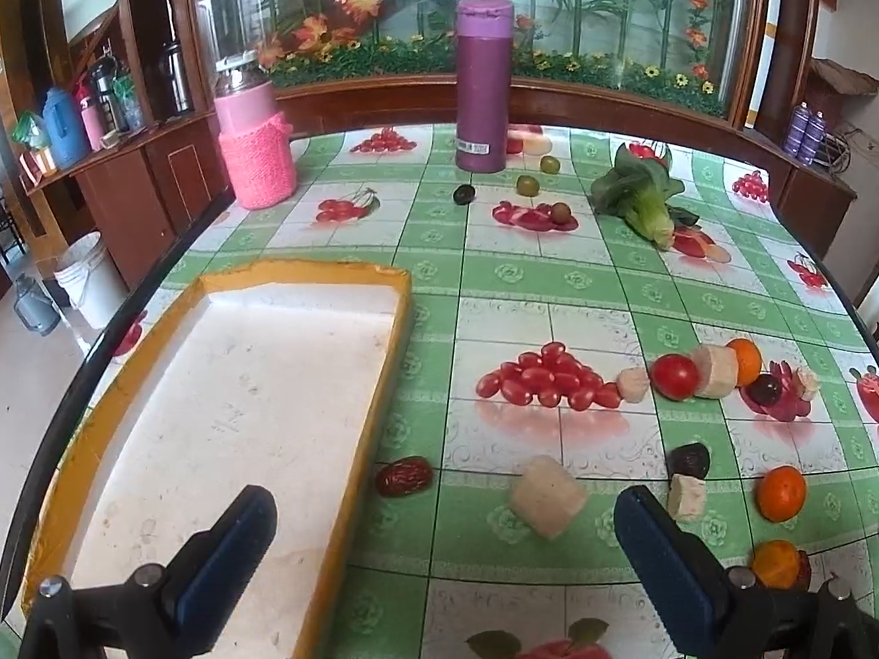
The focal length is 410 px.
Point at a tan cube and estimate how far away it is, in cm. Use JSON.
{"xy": [547, 495], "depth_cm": 17.8}
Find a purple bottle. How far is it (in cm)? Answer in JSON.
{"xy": [492, 110], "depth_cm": 39.1}
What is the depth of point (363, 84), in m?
0.954
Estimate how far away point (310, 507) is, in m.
0.198
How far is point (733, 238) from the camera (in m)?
0.388
